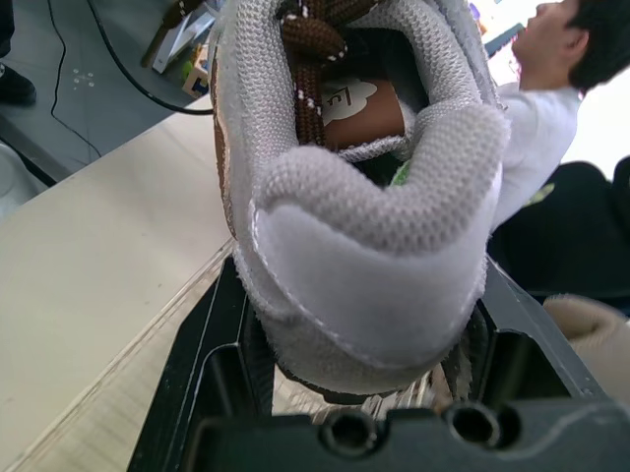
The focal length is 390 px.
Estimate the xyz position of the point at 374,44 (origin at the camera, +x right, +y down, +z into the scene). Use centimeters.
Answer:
(1.2, -3.9, 7.9)

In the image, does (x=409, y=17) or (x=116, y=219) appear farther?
(x=116, y=219)

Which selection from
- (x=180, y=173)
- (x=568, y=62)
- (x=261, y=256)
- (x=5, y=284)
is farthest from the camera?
(x=568, y=62)

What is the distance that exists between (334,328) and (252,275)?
1.7 cm

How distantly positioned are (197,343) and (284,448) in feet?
0.07

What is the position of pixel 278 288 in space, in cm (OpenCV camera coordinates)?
(-0.6, 0.8, 6.2)

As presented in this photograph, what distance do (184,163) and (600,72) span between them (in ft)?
2.85

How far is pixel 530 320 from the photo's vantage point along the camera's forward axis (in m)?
0.07

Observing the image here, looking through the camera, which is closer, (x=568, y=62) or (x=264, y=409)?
(x=264, y=409)

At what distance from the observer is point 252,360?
6.5 centimetres

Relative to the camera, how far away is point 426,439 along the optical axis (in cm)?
5.3

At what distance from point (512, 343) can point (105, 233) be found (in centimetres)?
34.6

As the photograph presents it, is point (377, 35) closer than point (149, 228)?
Yes

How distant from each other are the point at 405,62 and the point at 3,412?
12.17 inches

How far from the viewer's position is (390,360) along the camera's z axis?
0.206ft

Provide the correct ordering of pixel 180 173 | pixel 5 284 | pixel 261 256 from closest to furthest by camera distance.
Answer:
pixel 261 256 < pixel 5 284 < pixel 180 173

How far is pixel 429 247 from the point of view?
0.06 meters

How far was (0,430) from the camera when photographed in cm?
23.7

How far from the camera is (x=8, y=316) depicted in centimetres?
26.6

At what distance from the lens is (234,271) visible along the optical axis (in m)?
0.08

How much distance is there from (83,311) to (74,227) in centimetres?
7.3

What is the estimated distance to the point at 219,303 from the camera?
0.233ft

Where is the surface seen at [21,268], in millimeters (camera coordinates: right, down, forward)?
(-221, 25, 283)
